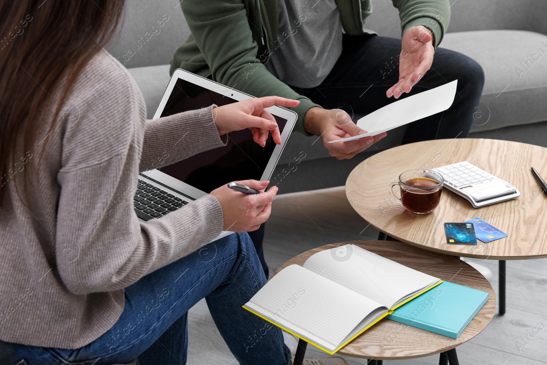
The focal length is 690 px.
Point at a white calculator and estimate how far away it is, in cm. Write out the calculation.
Pixel: (476, 184)
Opposite edges: (431, 168), (519, 196)
Size in pixels = √((519 − 431)² + (196 − 168)²) = 92 px
Real size ≈ 15.8 cm
Depth = focal length × real size / size in pixels = 690 × 15.8 / 92 = 118.5 cm
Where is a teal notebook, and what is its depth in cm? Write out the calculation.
Pixel: (441, 309)
Opposite edges: (385, 317), (487, 299)
Size in pixels = √((487 − 385)² + (317 − 299)²) = 104 px
Real size ≈ 14.2 cm
Depth = focal length × real size / size in pixels = 690 × 14.2 / 104 = 94.2 cm
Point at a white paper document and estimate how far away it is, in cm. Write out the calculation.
Pixel: (406, 110)
Opposite edges: (329, 142), (454, 91)
Size in pixels = √((454 − 329)² + (142 − 91)²) = 135 px
Real size ≈ 21.9 cm
Depth = focal length × real size / size in pixels = 690 × 21.9 / 135 = 111.9 cm
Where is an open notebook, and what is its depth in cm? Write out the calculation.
Pixel: (337, 295)
Opposite edges: (243, 307), (439, 279)
Size in pixels = √((439 − 243)² + (307 − 279)²) = 198 px
Real size ≈ 27.6 cm
Depth = focal length × real size / size in pixels = 690 × 27.6 / 198 = 96.2 cm
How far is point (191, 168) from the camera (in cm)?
126.7
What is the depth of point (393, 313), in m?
0.942
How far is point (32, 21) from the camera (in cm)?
79.9
